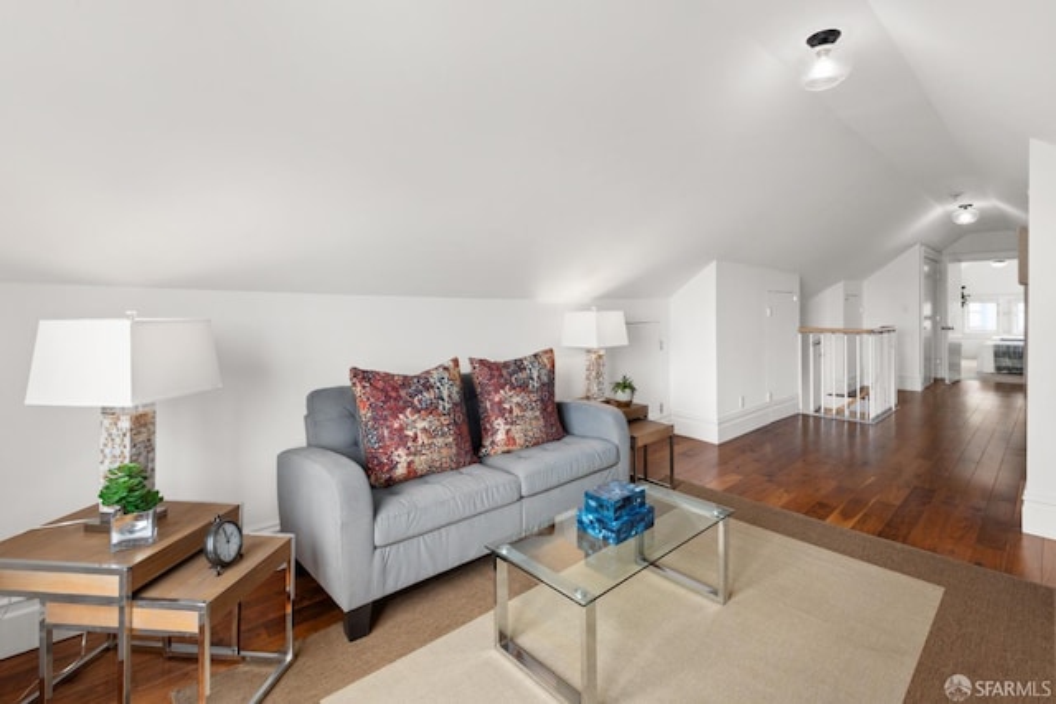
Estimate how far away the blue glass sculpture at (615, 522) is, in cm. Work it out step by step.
Opposite edges: (578, 539), (654, 508)
Physical span ≈ 31.8 cm
Apparent span = √((654 − 578)² + (539 − 508)²) = 82 px
Focal length ≈ 510 px
Depth = focal length × physical span / apparent span = 510 × 31.8 / 82 = 197.8 cm
